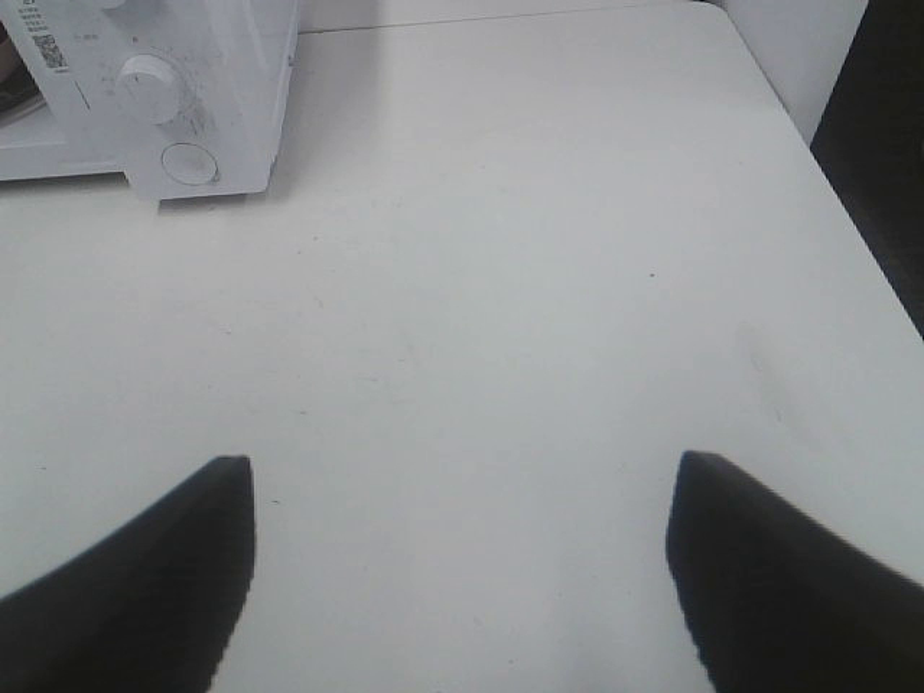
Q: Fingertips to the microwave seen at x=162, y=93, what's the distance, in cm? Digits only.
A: 39.7
